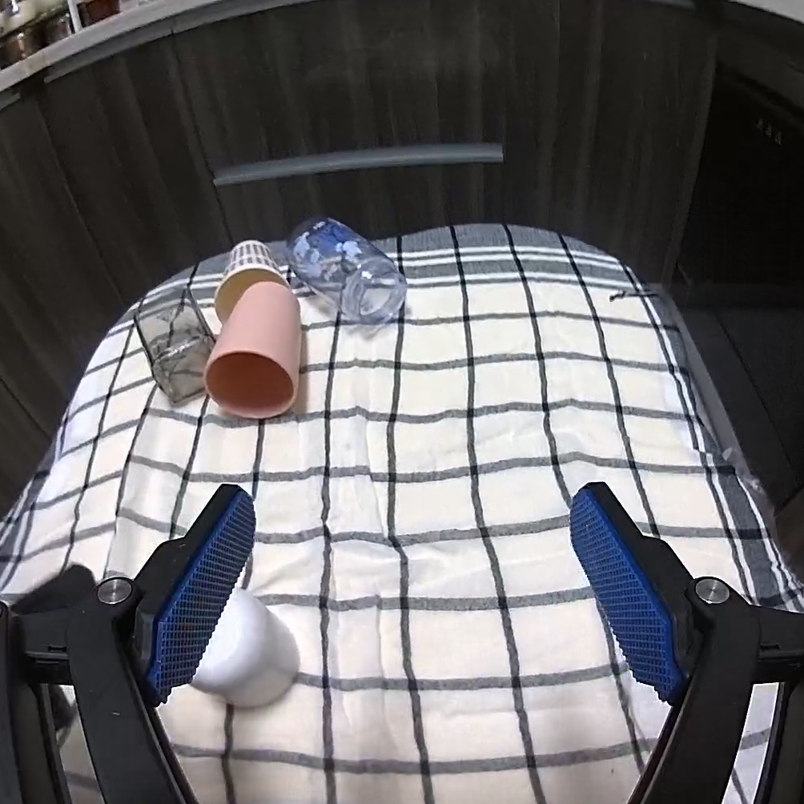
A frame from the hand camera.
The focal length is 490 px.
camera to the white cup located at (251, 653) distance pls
Roughly 8.0 in from the viewpoint.
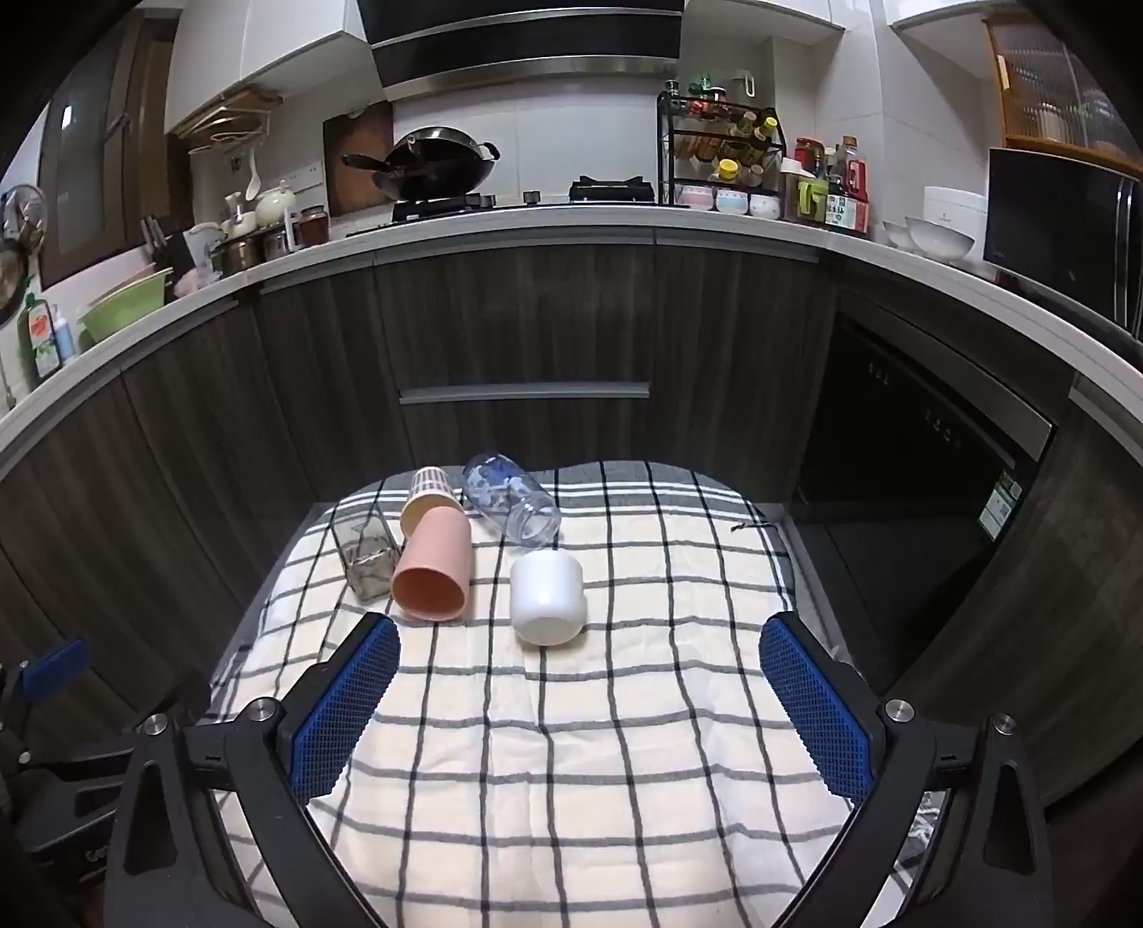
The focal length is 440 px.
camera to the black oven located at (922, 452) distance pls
Roughly 21.2 in from the viewpoint.
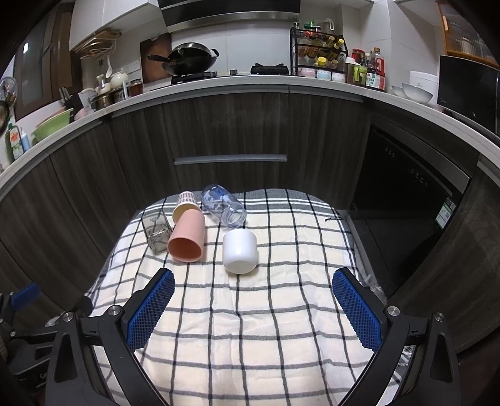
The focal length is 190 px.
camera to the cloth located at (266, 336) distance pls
Roughly 10.3 in from the viewpoint.
